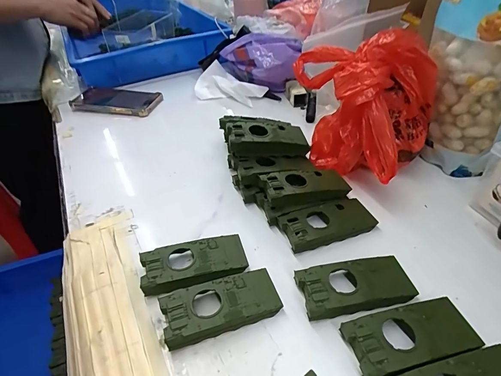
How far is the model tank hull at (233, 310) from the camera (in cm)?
30.1
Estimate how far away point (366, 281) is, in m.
0.30
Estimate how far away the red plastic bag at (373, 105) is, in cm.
41.4
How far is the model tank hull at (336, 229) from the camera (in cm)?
37.3
